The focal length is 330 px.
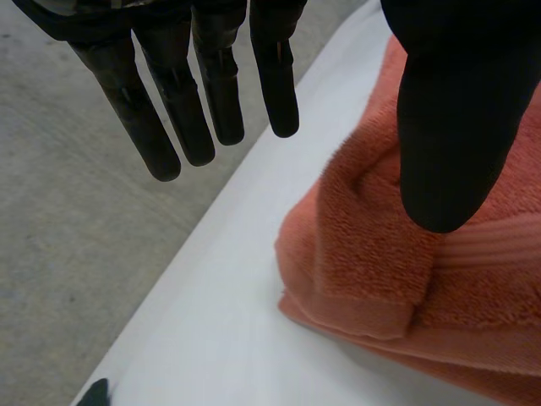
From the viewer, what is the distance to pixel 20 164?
522 millimetres

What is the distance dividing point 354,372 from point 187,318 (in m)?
0.256

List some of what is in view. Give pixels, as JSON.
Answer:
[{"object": "orange towel", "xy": [363, 263]}]

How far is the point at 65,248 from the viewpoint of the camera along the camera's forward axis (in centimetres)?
54.7

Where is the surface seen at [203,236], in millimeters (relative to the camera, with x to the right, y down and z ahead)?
(-114, 51, 555)

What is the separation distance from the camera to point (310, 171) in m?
0.374

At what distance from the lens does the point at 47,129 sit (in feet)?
1.774

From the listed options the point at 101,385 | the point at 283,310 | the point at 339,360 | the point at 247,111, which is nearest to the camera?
the point at 339,360

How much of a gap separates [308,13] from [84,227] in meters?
0.688

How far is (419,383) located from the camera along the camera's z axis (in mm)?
145

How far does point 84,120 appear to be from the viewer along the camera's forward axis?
22.32 inches

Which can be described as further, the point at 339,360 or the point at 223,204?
the point at 223,204

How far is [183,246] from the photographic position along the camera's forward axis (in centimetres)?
62.8

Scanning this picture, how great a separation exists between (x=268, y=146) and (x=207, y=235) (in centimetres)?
19.5

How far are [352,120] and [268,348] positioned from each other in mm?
261

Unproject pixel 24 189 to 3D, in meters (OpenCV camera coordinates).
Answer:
(-0.393, -0.025, 0.524)

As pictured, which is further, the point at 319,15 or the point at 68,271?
the point at 319,15

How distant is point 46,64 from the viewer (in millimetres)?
543
